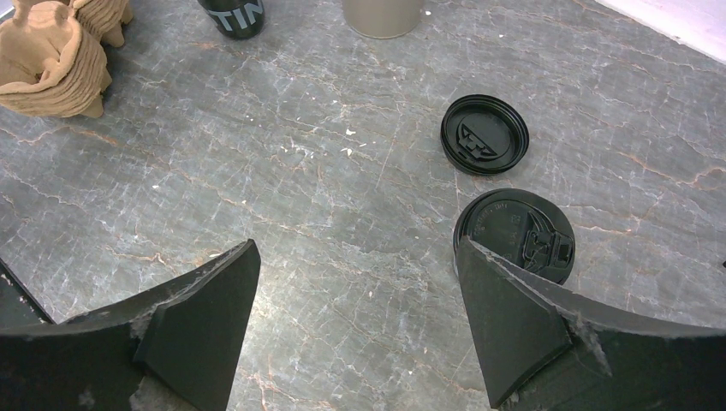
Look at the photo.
### Checking: how far is the black lid near 484,134 from my camera right now in cm? A rough figure will do. Return JSON.
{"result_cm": 40}

### Where along the depth axis is the black cup near 235,25, counting from the camera in cm? A rough figure will do. Return JSON.
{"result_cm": 45}

### Could you tell me the width of the black lid near 484,134 in cm? A rough figure will do. Return JSON.
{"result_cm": 9}

